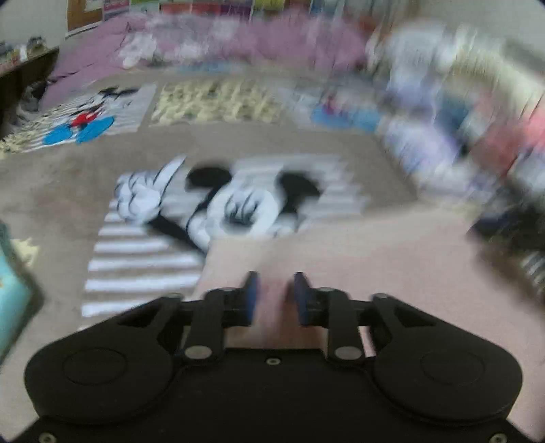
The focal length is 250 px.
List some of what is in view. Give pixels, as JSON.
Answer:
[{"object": "piled clothes", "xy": [477, 119]}]

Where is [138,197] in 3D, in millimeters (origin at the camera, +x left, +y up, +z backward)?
(150, 24, -254)

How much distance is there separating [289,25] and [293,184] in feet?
3.888

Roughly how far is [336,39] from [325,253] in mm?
1251

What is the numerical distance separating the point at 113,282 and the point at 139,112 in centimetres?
39.3

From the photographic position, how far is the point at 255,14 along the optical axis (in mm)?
1064

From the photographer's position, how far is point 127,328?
0.062m

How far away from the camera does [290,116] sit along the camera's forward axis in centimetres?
46.4

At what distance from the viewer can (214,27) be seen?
34.99 inches

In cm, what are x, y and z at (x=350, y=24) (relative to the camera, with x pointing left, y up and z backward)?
(-41.5, 104.4, -101.5)

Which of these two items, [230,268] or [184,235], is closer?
[230,268]

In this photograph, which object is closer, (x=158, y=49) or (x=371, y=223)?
(x=371, y=223)

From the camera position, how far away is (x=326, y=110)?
1.723 ft

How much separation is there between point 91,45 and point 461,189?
4.949 ft

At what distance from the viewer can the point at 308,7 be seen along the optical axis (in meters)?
1.055

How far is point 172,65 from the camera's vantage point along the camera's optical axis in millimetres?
788

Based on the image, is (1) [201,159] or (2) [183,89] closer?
(1) [201,159]

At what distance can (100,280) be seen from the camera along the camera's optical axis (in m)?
0.174
